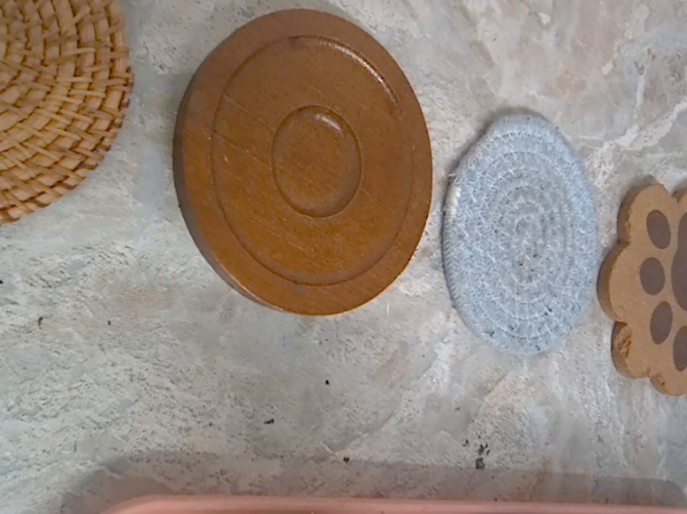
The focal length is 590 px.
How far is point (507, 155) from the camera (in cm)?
29.0
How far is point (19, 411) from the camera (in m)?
0.185
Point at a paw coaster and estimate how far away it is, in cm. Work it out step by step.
Position in the image: (661, 286)
Edges: (646, 186), (683, 393)
Span in the image = sqrt((683 - 646)^2 + (393 - 186)^2) = 210 px
Actual span: about 12.0 cm
Distance from the camera = focal length * actual span / span in the image = 590 * 12.0 / 210 = 33.7 cm
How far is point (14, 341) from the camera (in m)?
0.185
